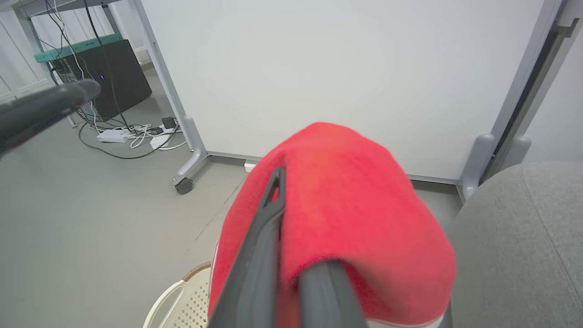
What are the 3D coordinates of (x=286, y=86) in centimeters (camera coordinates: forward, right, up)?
(63.5, -0.9, 22.0)

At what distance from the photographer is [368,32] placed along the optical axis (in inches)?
19.29

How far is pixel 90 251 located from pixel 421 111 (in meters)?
1.057

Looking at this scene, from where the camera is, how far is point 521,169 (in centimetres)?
32.2

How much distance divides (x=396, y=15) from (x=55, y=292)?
1111 mm

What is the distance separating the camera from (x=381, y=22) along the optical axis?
47.0 cm

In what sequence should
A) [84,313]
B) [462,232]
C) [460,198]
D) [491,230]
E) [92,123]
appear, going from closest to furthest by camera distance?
[491,230]
[462,232]
[84,313]
[460,198]
[92,123]

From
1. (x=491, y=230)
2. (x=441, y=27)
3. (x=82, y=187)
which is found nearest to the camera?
(x=491, y=230)

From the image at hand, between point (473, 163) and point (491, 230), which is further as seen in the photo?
point (473, 163)

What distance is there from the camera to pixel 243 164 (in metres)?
0.949

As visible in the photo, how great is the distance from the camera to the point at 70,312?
53.3cm

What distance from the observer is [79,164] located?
112.2cm

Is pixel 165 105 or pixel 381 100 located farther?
pixel 165 105

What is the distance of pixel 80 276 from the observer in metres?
0.612

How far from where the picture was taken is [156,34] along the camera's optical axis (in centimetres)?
66.5

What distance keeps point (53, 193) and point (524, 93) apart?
167.1 centimetres

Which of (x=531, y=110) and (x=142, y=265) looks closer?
(x=531, y=110)

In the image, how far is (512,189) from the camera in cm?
30.4

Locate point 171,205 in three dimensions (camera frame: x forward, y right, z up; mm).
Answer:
(807, -430, -154)

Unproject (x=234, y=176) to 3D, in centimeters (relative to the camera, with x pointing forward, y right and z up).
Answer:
(89.6, -21.9, -5.2)

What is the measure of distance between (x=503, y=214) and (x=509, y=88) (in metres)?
0.346

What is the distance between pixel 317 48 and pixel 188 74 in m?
0.437

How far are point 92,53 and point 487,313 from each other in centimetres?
206.1
